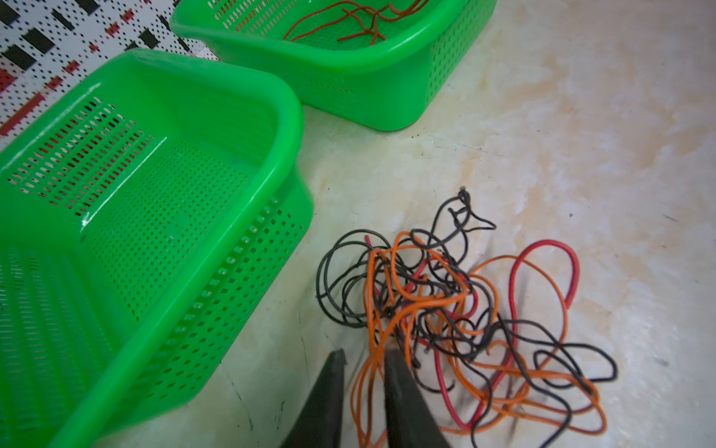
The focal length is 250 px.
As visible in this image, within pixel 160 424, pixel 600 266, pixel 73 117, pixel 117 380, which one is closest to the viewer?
pixel 117 380

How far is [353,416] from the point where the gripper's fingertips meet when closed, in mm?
89

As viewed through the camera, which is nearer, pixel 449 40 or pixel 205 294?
pixel 205 294

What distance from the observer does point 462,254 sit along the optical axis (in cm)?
18.2

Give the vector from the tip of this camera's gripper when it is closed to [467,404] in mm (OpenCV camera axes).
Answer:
(61, 49, 51)

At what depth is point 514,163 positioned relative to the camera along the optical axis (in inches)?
7.88

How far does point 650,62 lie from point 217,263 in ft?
1.130

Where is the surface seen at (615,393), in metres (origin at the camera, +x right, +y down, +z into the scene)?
(0.132, 0.083, 0.130)

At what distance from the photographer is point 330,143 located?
27.2 cm

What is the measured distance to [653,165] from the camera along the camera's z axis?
17.0 centimetres

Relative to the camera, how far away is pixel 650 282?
5.69 inches

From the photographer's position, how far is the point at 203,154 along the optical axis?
1.079 feet

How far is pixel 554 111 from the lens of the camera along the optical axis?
0.687 ft

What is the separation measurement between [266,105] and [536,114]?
0.721ft

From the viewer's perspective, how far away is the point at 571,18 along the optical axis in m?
0.248

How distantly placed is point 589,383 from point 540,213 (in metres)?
0.097

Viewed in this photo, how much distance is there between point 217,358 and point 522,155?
28.0 cm

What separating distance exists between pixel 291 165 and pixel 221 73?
13.0 cm

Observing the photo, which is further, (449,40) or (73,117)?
(73,117)

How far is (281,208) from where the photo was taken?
176 mm

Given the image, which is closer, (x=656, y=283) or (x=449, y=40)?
(x=656, y=283)

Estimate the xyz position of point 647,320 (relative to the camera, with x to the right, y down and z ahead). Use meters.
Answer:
(0.158, 0.051, 0.138)

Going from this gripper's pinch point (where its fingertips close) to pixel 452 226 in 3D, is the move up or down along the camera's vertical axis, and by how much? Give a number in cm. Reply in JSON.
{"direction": "up", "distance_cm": 4.7}

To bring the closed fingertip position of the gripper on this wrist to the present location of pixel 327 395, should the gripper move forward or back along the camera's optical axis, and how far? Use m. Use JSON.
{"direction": "back", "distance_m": 0.024}

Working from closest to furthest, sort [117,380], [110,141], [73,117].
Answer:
[117,380] → [73,117] → [110,141]

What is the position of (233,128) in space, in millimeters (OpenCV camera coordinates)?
(-132, -90, 258)
